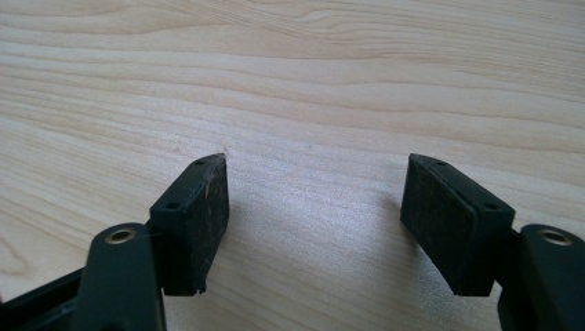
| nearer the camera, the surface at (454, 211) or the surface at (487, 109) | The surface at (454, 211). |
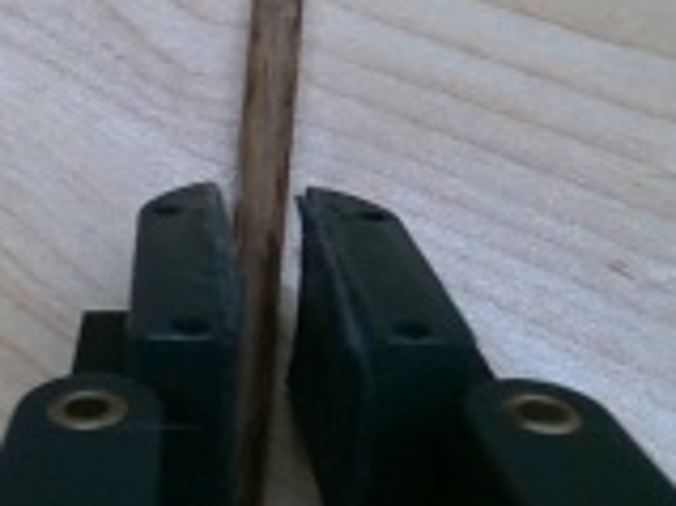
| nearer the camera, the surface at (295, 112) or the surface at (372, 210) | The surface at (372, 210). |
